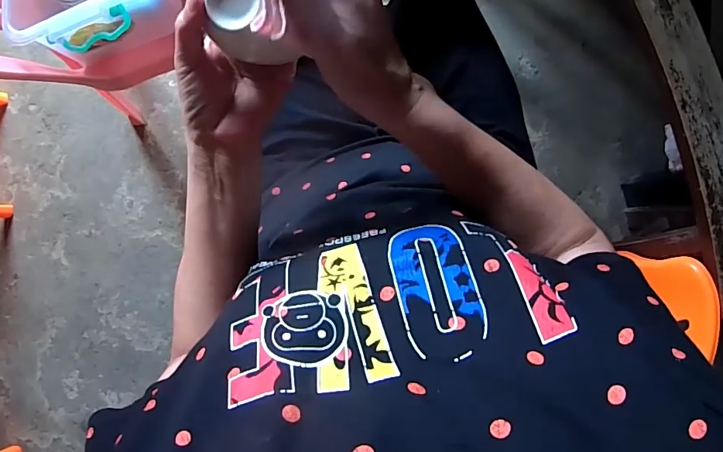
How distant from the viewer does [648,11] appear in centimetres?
57.8

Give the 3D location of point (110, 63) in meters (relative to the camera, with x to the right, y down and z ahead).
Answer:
(-0.366, -0.229, 0.596)

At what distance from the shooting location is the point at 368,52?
0.914 feet

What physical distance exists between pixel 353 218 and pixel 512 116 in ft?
0.970

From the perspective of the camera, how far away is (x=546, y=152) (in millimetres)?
1117

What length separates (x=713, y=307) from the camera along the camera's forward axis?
23.58 inches

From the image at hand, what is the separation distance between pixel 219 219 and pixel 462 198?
18.6 cm

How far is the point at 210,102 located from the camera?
1.028ft

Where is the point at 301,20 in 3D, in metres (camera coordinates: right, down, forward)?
(-0.035, -0.123, 0.266)

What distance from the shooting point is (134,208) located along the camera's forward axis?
1051mm

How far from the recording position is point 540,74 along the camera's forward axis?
1.112 m

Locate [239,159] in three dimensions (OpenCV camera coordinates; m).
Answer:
(-0.090, -0.048, 0.342)

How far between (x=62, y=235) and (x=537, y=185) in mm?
1114

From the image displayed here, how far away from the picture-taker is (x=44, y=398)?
3.372ft

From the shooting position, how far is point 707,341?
0.594m
